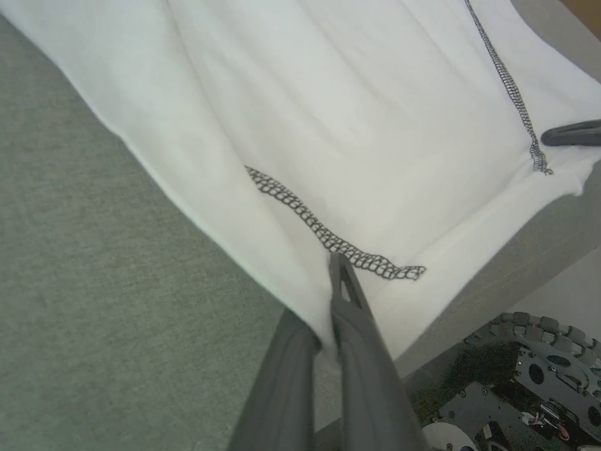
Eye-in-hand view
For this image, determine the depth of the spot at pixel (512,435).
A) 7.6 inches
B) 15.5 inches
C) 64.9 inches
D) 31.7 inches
B)

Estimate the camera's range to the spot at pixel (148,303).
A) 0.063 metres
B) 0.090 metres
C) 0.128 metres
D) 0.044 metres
C)

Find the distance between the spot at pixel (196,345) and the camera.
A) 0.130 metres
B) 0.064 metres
A)

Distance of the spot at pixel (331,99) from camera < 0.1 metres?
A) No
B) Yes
A)

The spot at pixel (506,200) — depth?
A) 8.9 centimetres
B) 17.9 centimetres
B)

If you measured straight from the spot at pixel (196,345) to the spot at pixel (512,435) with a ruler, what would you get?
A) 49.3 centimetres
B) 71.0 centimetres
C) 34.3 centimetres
A)

